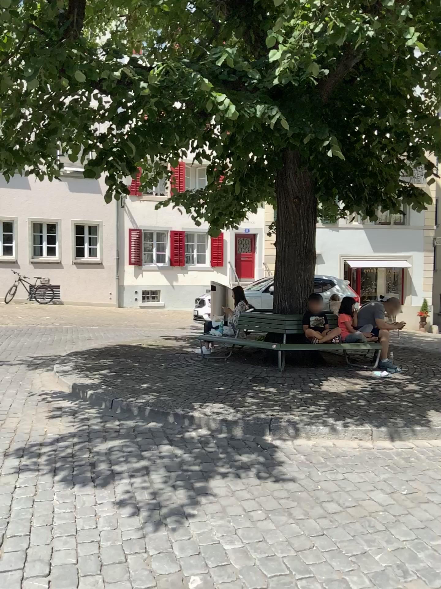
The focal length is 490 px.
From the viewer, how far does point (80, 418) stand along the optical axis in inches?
178

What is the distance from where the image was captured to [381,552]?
253 cm

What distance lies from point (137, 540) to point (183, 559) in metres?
0.29

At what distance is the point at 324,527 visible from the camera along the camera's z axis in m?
2.74

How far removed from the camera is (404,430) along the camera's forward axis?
415cm

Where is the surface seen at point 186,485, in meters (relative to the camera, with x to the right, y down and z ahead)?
(-0.23, 1.26, 3.21)

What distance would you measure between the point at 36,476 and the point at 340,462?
2.14 m

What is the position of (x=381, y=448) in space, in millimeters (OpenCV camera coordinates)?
(1246, 1213, 3820)

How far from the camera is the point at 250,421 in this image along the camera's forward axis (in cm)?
448

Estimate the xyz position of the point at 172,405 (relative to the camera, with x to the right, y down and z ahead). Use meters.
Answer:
(-0.49, 1.12, 4.92)

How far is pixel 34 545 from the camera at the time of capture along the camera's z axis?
252 centimetres

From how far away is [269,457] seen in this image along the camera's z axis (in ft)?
12.1

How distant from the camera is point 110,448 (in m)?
3.82

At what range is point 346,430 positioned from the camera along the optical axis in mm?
4227
